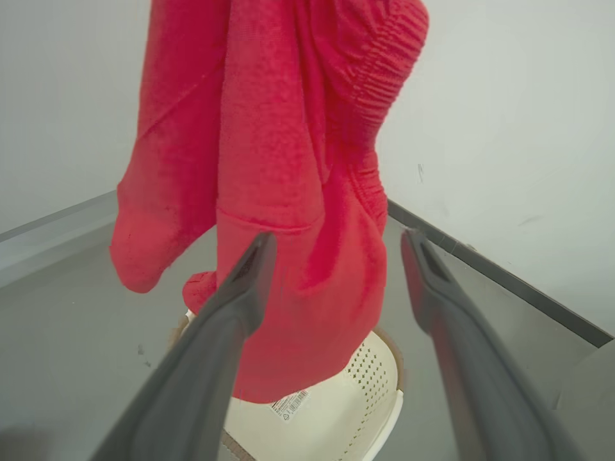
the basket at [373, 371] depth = 42.5 centimetres
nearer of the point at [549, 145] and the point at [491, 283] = The point at [549, 145]
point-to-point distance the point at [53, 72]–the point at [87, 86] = 6.0 centimetres
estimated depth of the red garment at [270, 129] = 13.0 centimetres
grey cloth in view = No
